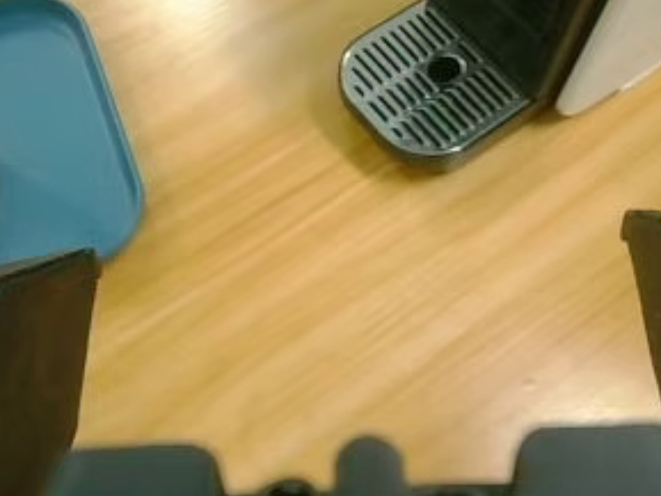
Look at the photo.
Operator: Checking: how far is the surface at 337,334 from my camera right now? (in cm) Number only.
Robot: 31.6
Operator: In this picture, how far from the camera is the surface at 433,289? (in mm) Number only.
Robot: 327
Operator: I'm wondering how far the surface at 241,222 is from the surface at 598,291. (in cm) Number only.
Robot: 17.9
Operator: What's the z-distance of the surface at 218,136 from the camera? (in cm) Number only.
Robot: 36.2
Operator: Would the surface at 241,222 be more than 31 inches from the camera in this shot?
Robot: no
